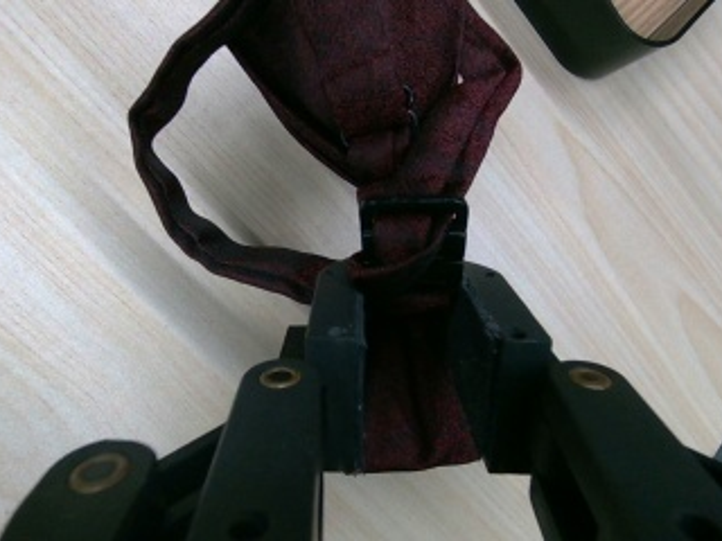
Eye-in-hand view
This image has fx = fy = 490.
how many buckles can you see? just one
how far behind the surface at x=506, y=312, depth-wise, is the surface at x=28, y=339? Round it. 5 cm
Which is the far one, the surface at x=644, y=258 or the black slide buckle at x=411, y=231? The surface at x=644, y=258
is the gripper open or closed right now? it's partly open, with a gap between the jaws where the fabric shows.
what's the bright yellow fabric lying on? the fabric is dark red, on a pale wood-grain surface
